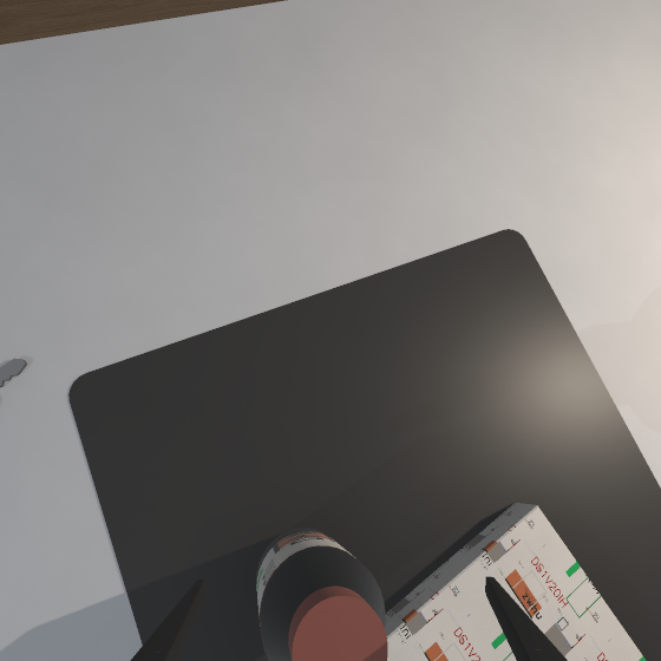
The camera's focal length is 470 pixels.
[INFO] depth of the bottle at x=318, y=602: 15 cm
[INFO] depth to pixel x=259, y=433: 26 cm
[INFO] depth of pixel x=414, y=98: 35 cm
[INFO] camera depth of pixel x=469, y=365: 29 cm
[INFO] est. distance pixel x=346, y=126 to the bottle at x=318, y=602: 29 cm
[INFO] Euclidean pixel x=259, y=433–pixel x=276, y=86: 24 cm
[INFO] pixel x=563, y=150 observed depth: 36 cm
